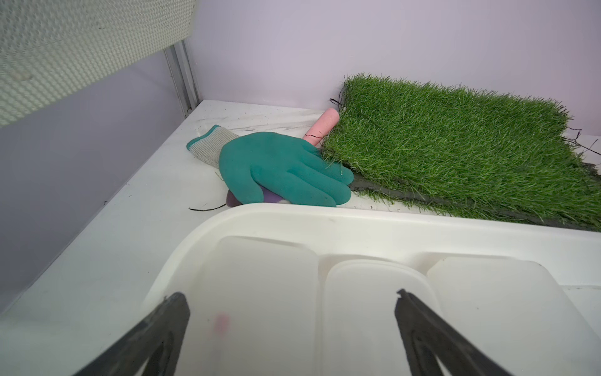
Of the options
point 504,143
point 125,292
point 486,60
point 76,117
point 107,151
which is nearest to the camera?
point 125,292

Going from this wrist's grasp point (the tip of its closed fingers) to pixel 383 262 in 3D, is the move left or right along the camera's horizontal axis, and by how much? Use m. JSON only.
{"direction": "right", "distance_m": 0.063}

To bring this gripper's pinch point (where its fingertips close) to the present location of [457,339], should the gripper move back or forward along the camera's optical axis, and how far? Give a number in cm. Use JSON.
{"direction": "back", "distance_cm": 2.8}

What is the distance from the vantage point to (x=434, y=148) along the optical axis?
289 mm

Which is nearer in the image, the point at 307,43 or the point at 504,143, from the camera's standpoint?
the point at 504,143

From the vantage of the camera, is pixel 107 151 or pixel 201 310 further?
pixel 107 151

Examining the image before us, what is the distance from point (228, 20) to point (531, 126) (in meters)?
0.509

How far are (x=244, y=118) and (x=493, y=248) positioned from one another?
0.362 metres

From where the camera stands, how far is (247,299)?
12.4 centimetres

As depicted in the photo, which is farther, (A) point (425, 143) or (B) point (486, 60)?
(B) point (486, 60)

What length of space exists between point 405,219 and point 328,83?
0.332m

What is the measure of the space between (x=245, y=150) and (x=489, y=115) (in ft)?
1.250

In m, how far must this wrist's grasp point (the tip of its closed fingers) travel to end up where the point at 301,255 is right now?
0.049

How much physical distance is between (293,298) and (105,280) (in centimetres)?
17.1

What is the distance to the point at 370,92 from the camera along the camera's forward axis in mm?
357

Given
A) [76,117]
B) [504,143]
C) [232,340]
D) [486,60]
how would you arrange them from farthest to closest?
[486,60] > [504,143] > [76,117] > [232,340]

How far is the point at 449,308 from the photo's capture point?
13.7cm

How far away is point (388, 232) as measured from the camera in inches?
5.84

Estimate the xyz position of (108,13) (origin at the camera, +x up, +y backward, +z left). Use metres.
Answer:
(0.089, -0.116, 0.104)

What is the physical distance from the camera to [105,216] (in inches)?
8.95

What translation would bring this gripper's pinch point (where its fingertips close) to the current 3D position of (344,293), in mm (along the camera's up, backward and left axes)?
(-14, -39, -31)

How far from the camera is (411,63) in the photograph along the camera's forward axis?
36.6 cm

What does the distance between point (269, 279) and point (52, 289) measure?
19.2 centimetres

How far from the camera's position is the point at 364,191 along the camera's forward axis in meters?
0.257

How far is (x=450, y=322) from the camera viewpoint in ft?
0.447

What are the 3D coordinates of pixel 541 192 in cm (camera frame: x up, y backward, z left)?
(-0.7, -24.0, -28.2)

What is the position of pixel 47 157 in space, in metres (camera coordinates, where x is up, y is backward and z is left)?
(0.027, -0.218, 0.258)
